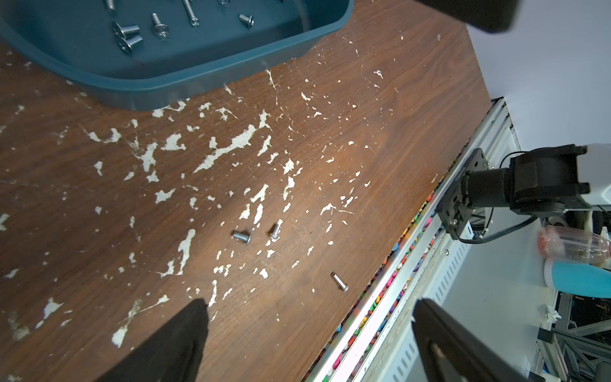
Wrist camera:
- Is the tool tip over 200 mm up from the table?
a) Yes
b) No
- b
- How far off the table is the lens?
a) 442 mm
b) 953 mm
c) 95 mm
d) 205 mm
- d
